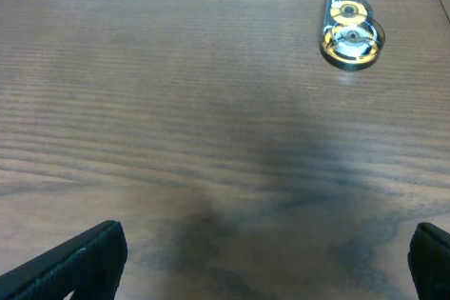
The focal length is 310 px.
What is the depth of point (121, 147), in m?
0.20
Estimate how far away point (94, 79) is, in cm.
23.1
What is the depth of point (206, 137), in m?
0.20
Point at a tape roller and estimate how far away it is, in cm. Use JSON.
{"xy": [352, 39], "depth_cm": 22.8}
